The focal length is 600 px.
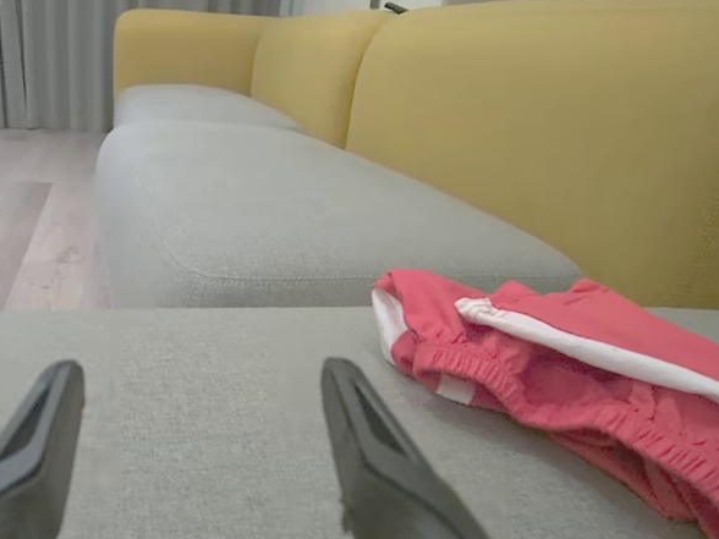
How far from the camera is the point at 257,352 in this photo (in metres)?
0.367

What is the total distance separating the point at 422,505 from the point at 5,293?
4.507 feet

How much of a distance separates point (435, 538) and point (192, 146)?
3.756 ft

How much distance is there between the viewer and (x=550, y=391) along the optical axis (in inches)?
12.52

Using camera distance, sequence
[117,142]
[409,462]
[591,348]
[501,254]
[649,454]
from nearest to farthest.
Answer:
[409,462]
[649,454]
[591,348]
[501,254]
[117,142]

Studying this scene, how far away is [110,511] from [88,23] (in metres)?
3.636

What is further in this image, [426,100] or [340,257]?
[426,100]

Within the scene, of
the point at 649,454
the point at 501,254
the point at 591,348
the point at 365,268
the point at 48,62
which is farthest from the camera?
the point at 48,62

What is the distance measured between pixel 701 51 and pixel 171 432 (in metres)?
0.787

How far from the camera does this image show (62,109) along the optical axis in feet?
10.800

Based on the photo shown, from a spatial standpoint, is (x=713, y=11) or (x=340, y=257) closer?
(x=340, y=257)

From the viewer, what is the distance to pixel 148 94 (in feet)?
7.292

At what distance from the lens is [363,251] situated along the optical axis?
717 mm

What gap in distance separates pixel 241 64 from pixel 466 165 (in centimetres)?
187.3

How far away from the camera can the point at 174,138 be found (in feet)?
3.978

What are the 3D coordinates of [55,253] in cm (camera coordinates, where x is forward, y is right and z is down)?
(146.8, -79.5, -5.2)

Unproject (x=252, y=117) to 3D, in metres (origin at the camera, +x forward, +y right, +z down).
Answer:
(1.887, -0.330, -0.471)

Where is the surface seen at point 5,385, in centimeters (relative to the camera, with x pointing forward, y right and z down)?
(27.9, -18.4, 6.0)

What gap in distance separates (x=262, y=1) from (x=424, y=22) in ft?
7.987

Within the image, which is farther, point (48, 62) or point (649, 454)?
point (48, 62)

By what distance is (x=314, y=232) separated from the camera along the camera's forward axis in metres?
0.729

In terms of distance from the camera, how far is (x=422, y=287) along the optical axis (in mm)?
374

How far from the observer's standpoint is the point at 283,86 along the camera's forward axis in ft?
7.534
